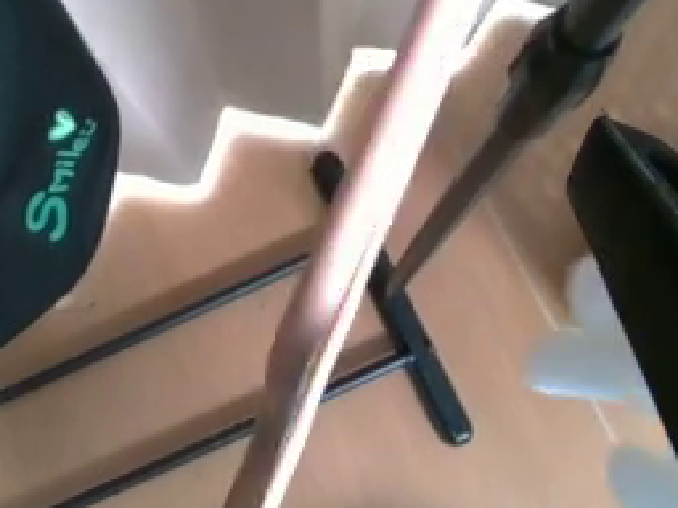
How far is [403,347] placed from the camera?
3.764 ft

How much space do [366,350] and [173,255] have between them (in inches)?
11.33

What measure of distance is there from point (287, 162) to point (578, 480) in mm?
547

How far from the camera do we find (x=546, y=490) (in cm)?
114.9

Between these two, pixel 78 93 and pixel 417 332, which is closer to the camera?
pixel 78 93

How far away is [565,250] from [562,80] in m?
0.86

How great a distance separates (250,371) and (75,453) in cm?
25.5

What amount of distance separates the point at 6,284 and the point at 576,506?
85.6 centimetres

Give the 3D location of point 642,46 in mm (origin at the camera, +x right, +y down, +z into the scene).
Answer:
(413, -291, 1268)

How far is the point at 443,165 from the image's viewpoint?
1.22 metres

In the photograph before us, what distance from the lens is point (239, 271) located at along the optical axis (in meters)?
1.18

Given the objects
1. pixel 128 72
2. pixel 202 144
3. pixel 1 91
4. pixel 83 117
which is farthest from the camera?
pixel 202 144

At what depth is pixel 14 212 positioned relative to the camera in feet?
1.63

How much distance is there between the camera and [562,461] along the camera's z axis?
1156 millimetres

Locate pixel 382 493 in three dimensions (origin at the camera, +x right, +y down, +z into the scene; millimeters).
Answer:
(49, 299, 1137)

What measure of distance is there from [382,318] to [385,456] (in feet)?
0.57

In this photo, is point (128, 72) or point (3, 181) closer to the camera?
point (3, 181)

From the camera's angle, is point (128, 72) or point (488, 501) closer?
point (128, 72)

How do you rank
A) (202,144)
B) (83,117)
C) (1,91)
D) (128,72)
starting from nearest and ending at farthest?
1. (1,91)
2. (83,117)
3. (128,72)
4. (202,144)

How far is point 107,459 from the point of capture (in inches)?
44.28

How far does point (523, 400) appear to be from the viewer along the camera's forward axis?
45.75 inches

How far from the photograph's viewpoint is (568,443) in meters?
1.16

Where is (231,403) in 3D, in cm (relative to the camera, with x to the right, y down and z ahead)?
(-14.3, 19.5, 114.6)
